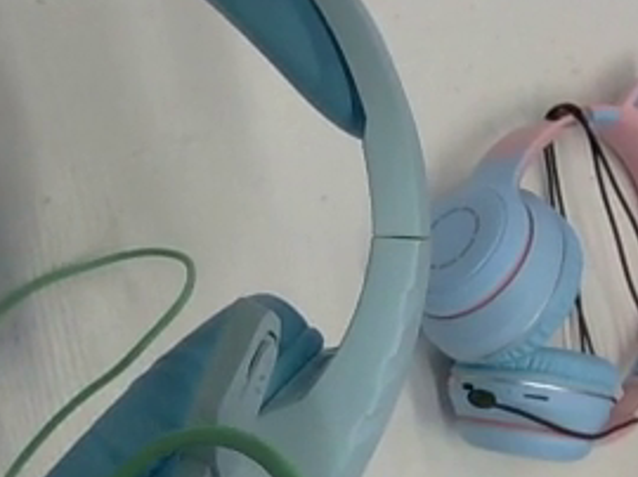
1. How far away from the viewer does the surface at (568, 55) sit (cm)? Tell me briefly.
The estimated depth of the surface at (568, 55) from the camera is 50.8 centimeters.
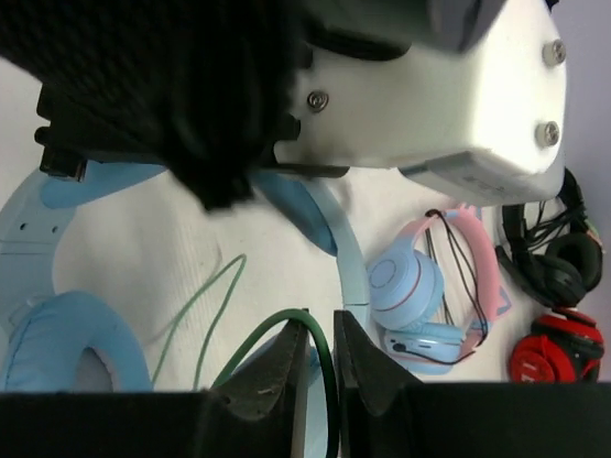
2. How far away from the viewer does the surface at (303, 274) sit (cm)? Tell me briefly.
The estimated depth of the surface at (303, 274) from the camera is 43.1 centimeters.
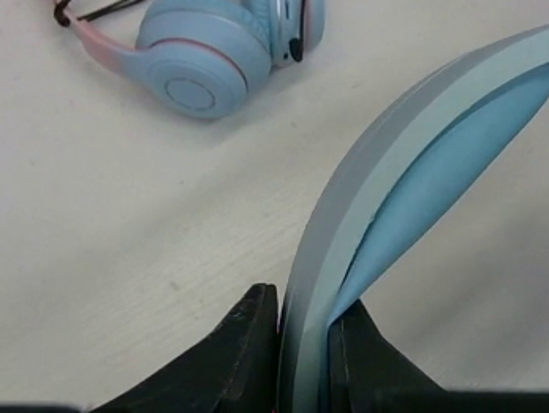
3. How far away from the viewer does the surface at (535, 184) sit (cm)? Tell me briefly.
The estimated depth of the surface at (535, 184) from the camera is 46.6 centimeters.
